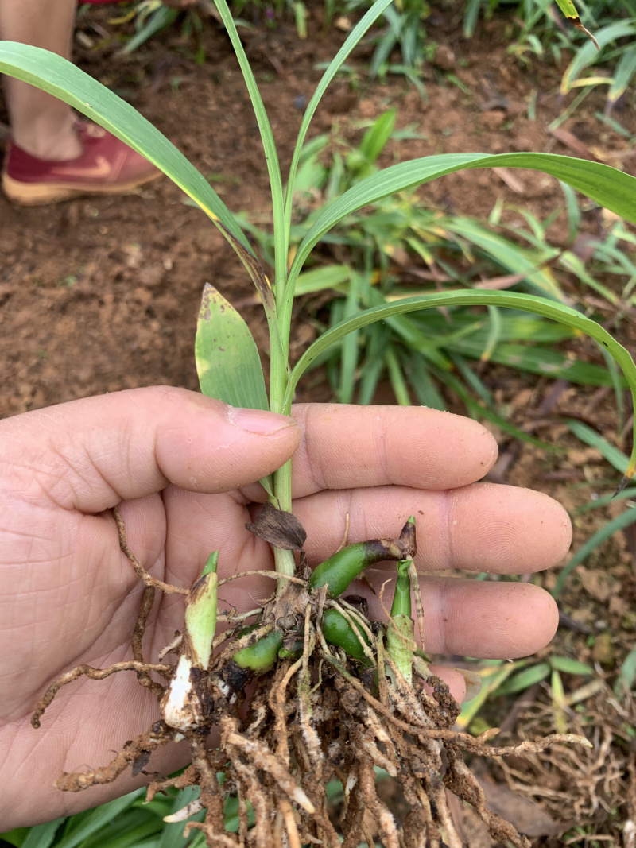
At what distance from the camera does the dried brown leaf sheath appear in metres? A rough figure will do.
0.18 m.
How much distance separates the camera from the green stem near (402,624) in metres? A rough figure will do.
0.18 m.
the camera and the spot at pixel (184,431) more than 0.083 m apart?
Yes.
